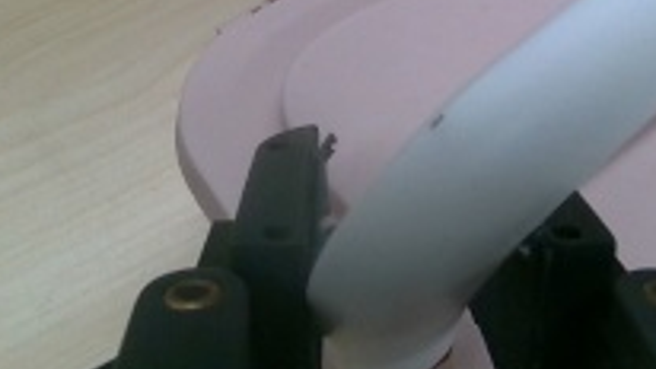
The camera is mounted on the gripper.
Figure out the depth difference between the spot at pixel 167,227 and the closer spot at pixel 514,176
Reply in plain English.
Estimated 21.2cm.
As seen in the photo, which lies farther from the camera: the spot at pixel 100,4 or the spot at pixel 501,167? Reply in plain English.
The spot at pixel 100,4 is more distant.
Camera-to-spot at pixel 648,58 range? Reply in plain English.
About 7.5cm from the camera.
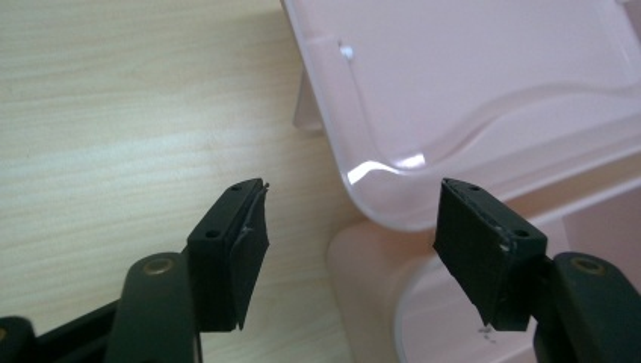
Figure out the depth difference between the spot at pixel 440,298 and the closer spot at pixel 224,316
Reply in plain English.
Estimated 17.8cm.
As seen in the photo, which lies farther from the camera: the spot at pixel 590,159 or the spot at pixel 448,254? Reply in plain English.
The spot at pixel 590,159 is more distant.
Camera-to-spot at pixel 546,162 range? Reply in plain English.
About 14.3cm from the camera.
